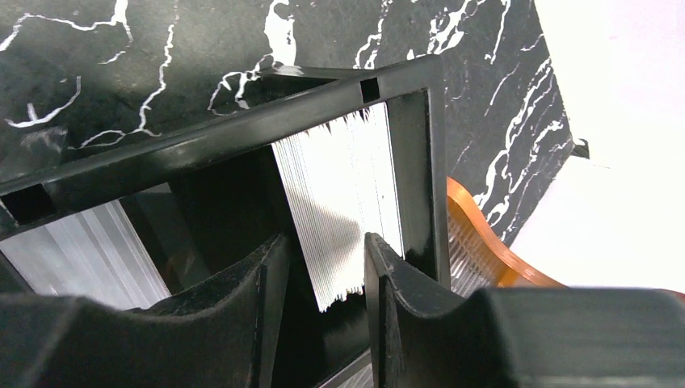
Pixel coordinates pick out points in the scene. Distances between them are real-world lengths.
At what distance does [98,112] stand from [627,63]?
1.244 feet

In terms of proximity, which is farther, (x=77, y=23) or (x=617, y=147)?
(x=617, y=147)

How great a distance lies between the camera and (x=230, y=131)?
3.68 inches

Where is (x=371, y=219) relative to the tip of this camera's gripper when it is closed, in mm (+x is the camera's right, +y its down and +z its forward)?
(20, -8, 0)

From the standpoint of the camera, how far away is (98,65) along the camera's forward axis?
131 millimetres

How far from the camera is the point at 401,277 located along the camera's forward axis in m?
0.09

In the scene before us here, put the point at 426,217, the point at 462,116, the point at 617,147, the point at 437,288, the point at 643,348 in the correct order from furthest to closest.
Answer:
the point at 617,147
the point at 462,116
the point at 426,217
the point at 437,288
the point at 643,348

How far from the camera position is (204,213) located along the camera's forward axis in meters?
0.14

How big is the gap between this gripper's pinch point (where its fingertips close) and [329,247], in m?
0.008

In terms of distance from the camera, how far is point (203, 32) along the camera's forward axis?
147 mm

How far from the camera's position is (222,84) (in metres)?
0.16

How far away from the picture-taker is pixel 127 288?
0.395 ft

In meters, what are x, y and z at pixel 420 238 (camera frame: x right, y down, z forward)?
(0.034, 0.018, 0.156)

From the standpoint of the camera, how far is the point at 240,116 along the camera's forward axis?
95 millimetres

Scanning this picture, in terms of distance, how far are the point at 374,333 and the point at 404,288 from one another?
2.8cm

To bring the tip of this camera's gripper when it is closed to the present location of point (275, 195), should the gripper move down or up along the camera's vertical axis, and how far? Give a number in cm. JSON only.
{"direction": "up", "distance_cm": 1.8}

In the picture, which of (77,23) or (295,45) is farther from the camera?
(295,45)

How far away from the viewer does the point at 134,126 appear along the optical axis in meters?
0.14

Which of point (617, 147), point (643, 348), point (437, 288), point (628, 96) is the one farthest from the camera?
point (617, 147)

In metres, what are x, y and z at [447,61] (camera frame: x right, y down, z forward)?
(0.071, -0.092, 0.236)

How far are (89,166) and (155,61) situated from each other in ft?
0.27

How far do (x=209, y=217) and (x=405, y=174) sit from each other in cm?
8.3

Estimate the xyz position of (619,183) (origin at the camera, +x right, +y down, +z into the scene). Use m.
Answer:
(0.315, -0.016, 0.394)

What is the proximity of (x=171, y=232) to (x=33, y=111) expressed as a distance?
2.52 inches

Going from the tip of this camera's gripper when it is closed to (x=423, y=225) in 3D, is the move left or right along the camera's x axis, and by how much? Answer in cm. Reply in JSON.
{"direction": "right", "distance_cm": 4.3}

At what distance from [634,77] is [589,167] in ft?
0.48

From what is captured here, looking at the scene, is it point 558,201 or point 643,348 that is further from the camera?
point 558,201
